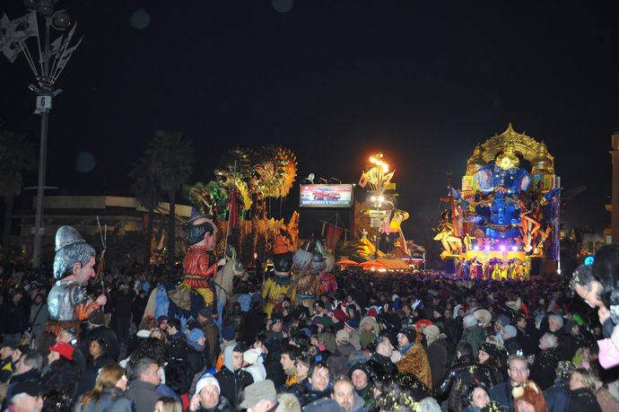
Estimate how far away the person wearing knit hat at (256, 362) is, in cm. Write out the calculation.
Opposite edges: (250, 348), (257, 381)
Actual size: about 35.6 cm
Size in the image = sqrt((257 - 250)^2 + (381 - 348)^2) = 34 px
Focal length: about 620 px
Distance = focal length * actual size / size in the image = 620 * 35.6 / 34 = 649.2 cm
